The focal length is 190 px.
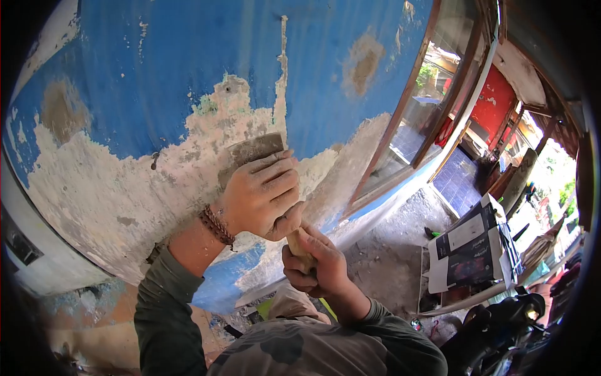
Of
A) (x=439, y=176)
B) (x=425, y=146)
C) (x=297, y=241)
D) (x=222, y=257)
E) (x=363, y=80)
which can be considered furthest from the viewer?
(x=439, y=176)

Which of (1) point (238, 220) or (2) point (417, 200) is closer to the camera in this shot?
(1) point (238, 220)

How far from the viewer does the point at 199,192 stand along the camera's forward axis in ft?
0.787

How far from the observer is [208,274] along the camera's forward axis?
42.8 cm

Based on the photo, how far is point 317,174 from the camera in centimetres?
38.3

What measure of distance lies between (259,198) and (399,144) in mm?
3232

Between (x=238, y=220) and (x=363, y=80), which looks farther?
(x=363, y=80)

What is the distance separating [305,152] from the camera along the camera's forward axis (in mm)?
312

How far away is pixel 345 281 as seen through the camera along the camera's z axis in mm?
230

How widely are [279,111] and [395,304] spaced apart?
1609 millimetres

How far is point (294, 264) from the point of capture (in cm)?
22.6

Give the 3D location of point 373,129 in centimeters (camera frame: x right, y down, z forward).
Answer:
(16.8, -11.2, 38.4)

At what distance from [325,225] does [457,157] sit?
151.38 inches

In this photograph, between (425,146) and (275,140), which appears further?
(425,146)

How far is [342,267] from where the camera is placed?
0.221 m

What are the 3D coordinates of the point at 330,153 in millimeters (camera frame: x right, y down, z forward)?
(64, -53, 358)

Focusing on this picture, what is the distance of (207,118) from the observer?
179mm

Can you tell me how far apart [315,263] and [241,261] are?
32.2cm

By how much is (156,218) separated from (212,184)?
0.326 ft

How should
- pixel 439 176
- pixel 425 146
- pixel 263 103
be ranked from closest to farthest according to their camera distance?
pixel 263 103, pixel 425 146, pixel 439 176

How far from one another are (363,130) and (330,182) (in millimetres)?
141

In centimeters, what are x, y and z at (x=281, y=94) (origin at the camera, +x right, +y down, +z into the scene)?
(-1.8, -10.2, 21.1)

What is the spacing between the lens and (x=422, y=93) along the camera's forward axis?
3940 millimetres
